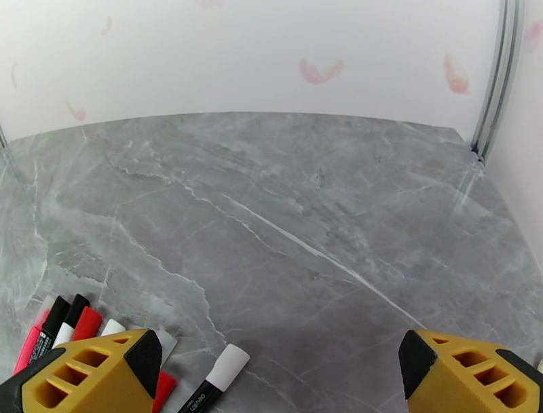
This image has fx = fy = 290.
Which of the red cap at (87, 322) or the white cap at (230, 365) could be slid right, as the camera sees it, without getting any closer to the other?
The white cap.

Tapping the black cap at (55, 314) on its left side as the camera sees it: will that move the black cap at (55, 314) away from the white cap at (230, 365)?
No.

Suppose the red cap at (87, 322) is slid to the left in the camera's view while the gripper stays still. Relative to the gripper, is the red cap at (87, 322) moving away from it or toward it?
Away from it.

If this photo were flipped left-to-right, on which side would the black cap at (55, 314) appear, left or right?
Right.

